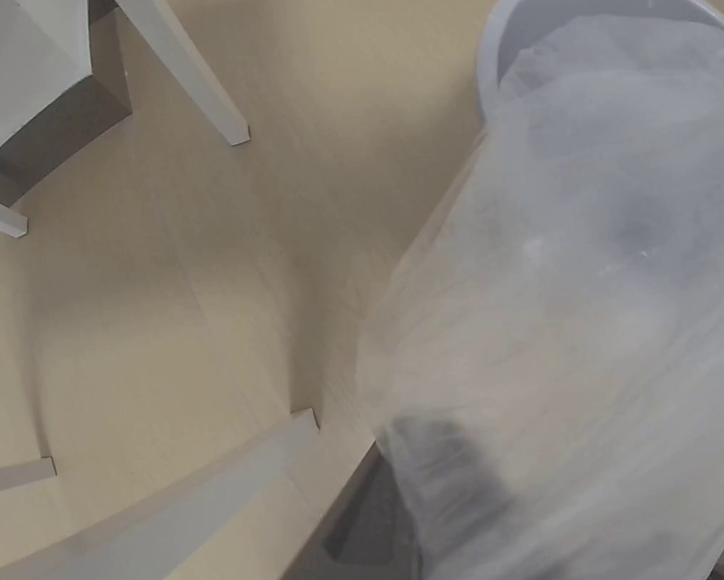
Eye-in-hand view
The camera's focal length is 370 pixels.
> how far apart point 239,331 and point 333,274
In meters, please. Tell me briefly.
roughly 0.117 m
> how far apart point 377,170 and point 154,16
In meters, please. Tell me briefly.
roughly 0.266 m
> how far apart point 356,186 and point 81,262
In meters, please. Tell me briefly.
roughly 0.374 m
> What distance is point 81,262 from the camera at in meters? Tell me briefly.
That's 0.433 m.
> Say whether point 377,170 is located less than 0.96 m from the camera that shot this. (Y/N)
Y
> Which of these is closer to the viewer: point 356,186 or point 202,487? Tell me briefly.
I'd say point 202,487.
